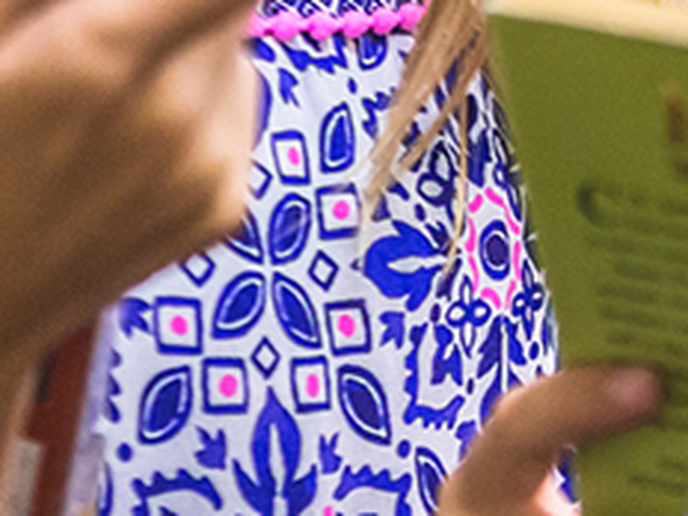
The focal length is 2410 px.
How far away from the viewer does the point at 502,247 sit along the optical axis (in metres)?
1.08

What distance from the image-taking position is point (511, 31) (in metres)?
0.63

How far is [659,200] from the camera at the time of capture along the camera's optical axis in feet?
2.08

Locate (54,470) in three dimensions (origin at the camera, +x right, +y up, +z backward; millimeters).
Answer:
(-80, -60, -714)

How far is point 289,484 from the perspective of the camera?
3.40 ft

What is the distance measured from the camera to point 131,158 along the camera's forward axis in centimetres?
60

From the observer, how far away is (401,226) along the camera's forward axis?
1.06 m

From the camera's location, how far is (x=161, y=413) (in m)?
1.04

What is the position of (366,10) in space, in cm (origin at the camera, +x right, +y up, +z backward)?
(1, 11, -108)

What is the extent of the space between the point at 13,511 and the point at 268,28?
15.5 inches

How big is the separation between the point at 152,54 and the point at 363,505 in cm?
49

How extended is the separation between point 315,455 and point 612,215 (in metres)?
0.41

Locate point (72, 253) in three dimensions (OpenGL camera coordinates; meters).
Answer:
(-0.07, 0.00, -0.62)

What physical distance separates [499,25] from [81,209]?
11 cm

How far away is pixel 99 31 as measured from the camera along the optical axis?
0.57 m

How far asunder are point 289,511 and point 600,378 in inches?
14.9

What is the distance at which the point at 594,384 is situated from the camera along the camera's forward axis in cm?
68
